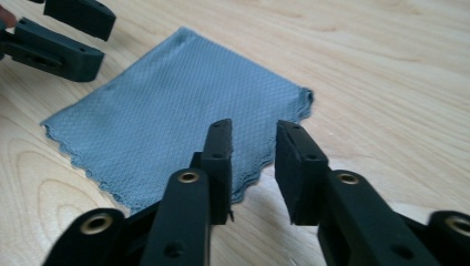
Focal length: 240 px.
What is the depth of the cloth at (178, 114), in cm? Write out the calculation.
Actual span ≈ 12.7 cm
Edge pixels: (113, 196), (229, 51)
Span in pixels = sqrt((229 - 113)^2 + (196 - 51)^2) = 186 px
Depth = focal length * actual span / span in pixels = 240 * 12.7 / 186 = 16.4 cm
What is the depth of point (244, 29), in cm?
20.5
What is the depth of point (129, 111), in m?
0.160
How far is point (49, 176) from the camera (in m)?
0.138
